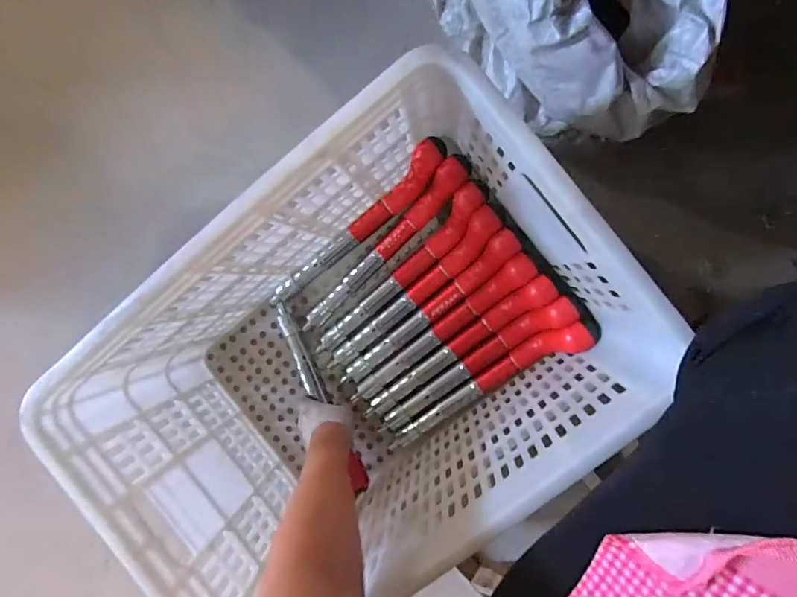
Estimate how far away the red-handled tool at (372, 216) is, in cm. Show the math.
Opposite edges: (441, 140), (276, 305)
True span parallel to the image plane ~ 32.7 cm
Apparent span = sqrt((441 - 276)**2 + (305 - 140)**2) = 233 px
Focal length ~ 440 px
Distance from the camera = focal length * true span / apparent span = 440 * 32.7 / 233 = 61.8 cm
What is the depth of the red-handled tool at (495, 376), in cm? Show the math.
Opposite edges: (397, 432), (592, 329)
True span parallel to the image plane ~ 30.4 cm
Apparent span = sqrt((592 - 397)**2 + (432 - 329)**2) = 221 px
Distance from the camera = focal length * true span / apparent span = 440 * 30.4 / 221 = 60.5 cm
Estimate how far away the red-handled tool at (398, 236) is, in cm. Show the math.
Opposite edges: (463, 162), (315, 328)
True span parallel to the image plane ~ 31.5 cm
Apparent span = sqrt((463 - 315)**2 + (328 - 162)**2) = 222 px
Distance from the camera = focal length * true span / apparent span = 440 * 31.5 / 222 = 62.4 cm
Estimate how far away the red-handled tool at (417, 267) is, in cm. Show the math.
Opposite edges: (480, 191), (330, 350)
True span parallel to the image plane ~ 30.5 cm
Apparent span = sqrt((480 - 330)**2 + (350 - 191)**2) = 219 px
Distance from the camera = focal length * true span / apparent span = 440 * 30.5 / 219 = 61.3 cm
